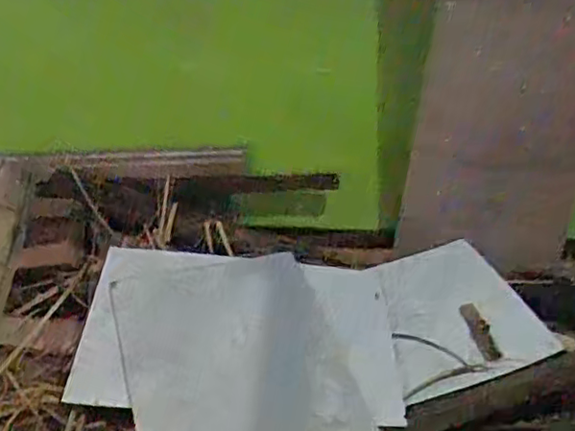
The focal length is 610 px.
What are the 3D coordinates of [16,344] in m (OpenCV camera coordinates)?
(-0.462, 0.219, 1.001)

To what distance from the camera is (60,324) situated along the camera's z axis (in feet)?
3.413

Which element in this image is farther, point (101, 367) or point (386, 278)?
point (386, 278)

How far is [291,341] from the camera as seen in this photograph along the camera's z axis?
969mm

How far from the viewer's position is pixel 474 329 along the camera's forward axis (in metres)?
1.035

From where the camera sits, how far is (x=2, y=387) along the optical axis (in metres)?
0.872

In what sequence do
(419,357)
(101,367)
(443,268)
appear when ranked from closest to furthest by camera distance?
(101,367), (419,357), (443,268)

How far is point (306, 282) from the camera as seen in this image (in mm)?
1059

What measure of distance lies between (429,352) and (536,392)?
0.564 ft

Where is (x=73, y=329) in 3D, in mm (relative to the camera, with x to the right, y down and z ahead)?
(-378, 202, 1044)

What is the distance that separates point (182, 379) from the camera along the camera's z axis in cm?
88.3

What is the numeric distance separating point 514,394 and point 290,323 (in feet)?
1.213

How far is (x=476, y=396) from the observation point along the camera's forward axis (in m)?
0.974

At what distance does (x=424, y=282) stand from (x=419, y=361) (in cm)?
14.8

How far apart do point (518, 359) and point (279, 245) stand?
45.1cm

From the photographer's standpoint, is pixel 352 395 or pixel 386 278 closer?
pixel 352 395

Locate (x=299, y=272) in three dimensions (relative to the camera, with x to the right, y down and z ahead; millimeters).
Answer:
(20, 99, 1069)

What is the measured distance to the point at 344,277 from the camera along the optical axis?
1.089m

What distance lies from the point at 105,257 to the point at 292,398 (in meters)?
0.428

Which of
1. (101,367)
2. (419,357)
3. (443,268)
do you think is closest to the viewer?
(101,367)

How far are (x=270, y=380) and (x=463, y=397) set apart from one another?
12.18 inches

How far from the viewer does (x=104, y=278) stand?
103.6 cm
